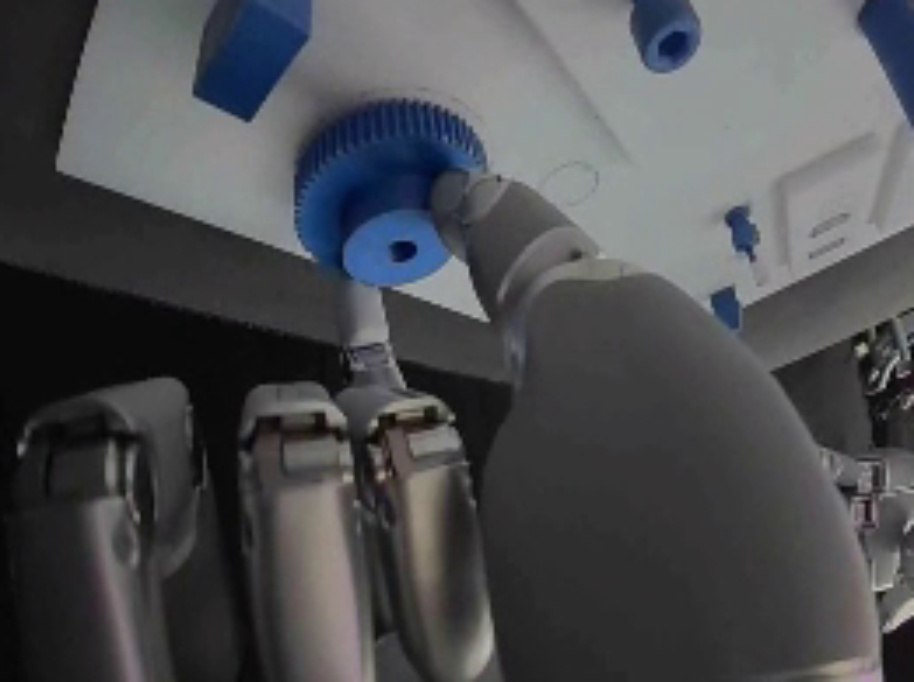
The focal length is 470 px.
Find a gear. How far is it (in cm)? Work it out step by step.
Pixel: (386, 190)
Edge pixels: (345, 272), (417, 101)
Size in the image = √((417 - 345)² + (272 - 101)²) = 186 px
True size ≈ 4.6 cm
Distance from the camera = focal length × true size / size in the image = 470 × 4.6 / 186 = 11.6 cm
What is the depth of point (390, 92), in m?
0.109
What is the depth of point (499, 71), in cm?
11.2
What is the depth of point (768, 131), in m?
0.134
